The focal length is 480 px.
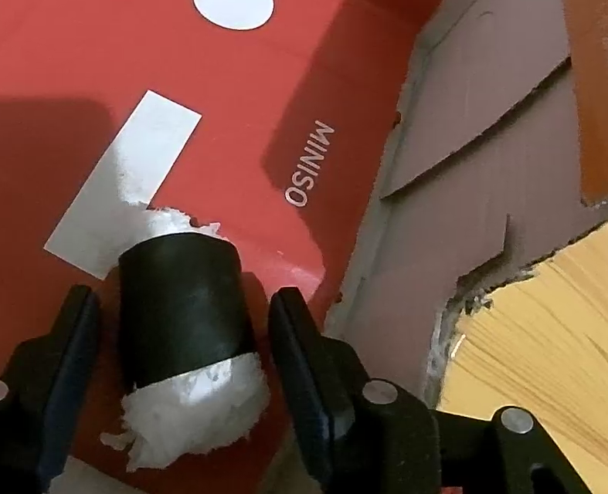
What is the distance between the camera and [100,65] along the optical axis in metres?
0.144

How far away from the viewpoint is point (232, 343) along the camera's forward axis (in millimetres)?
110

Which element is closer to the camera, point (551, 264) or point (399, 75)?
point (399, 75)

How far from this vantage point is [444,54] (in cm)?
17.4

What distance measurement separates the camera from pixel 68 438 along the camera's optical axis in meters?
0.076

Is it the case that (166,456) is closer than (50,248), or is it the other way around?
(166,456)

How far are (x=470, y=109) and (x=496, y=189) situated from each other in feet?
0.129

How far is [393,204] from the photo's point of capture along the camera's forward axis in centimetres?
16.7

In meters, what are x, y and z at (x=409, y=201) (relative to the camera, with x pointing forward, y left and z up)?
(0.157, -0.036, 0.014)

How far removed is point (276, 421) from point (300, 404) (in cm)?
4.5

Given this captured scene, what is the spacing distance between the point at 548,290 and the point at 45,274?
205 millimetres

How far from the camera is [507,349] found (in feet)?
0.606

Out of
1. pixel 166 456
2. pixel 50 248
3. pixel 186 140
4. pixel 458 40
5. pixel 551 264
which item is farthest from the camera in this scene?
pixel 551 264

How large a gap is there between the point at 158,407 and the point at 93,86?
0.348 ft

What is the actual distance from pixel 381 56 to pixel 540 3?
0.266ft

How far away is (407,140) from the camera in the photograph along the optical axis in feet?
0.567

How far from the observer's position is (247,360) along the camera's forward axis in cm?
11.1

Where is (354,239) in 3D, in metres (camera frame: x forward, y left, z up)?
(0.159, -0.017, 0.002)

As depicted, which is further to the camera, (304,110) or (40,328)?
(304,110)

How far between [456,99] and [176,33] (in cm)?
10.3

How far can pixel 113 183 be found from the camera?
13.4 centimetres

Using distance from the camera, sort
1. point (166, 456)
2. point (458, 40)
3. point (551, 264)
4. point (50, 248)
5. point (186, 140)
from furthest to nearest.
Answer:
point (551, 264) > point (458, 40) > point (186, 140) > point (50, 248) > point (166, 456)

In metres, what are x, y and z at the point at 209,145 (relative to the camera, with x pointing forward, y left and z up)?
(0.150, 0.030, 0.033)
